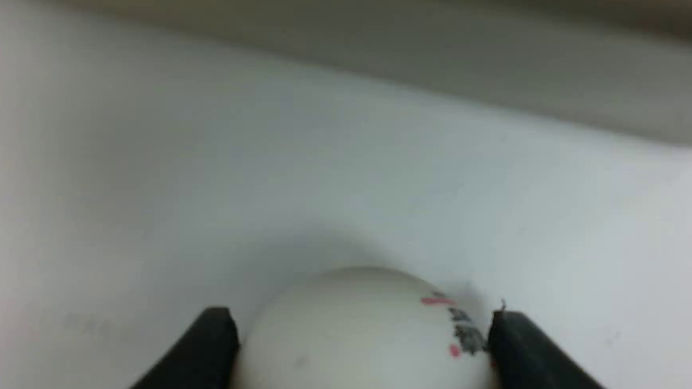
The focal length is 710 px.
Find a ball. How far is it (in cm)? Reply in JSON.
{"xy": [366, 380], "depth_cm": 9.0}
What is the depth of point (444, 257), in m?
0.131
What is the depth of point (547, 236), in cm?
13.1
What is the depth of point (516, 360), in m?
0.100
